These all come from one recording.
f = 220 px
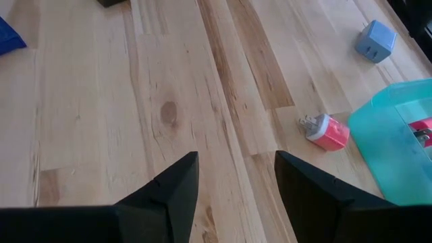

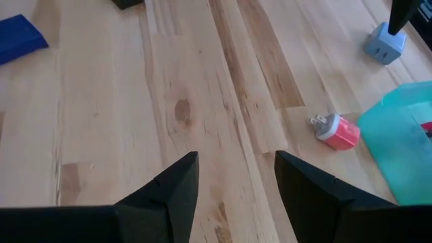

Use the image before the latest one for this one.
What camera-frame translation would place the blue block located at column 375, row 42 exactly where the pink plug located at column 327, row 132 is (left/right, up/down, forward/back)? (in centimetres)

left by 12.0, down by 13.1, back by 9.5

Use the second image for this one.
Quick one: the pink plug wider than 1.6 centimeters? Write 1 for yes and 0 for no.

1

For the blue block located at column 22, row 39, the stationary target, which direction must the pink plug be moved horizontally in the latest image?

left

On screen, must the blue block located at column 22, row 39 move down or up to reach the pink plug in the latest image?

down

